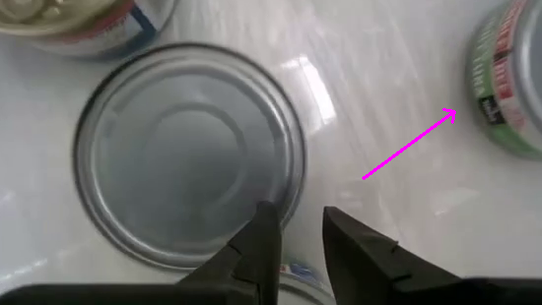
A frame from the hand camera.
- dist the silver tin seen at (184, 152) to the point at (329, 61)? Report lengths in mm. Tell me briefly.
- Roughly 80 mm in a straight line.
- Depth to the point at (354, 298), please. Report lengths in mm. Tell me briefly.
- The camera is 76 mm from the point at (354, 298).
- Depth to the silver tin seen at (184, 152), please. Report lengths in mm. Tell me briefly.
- Estimated at 141 mm.
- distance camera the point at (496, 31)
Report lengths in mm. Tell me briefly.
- Depth: 138 mm.
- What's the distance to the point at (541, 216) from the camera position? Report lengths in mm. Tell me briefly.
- Roughly 150 mm from the viewpoint.
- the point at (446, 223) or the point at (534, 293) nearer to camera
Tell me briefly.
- Pretty sure it's the point at (534, 293).
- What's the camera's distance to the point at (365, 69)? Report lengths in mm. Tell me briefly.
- Depth: 151 mm.
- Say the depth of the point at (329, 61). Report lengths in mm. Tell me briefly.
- Somewhere near 151 mm.
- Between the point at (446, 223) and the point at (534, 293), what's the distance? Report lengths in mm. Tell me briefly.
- About 132 mm, straight-line.
